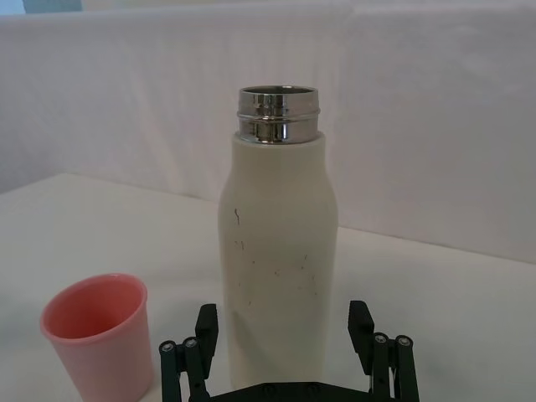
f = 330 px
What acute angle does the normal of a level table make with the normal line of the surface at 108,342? around 83 deg
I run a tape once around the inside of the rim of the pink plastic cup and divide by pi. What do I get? around 62 mm
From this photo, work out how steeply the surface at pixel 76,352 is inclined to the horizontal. around 83 deg
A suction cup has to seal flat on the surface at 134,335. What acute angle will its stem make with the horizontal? around 7 deg
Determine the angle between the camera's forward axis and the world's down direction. around 66 deg
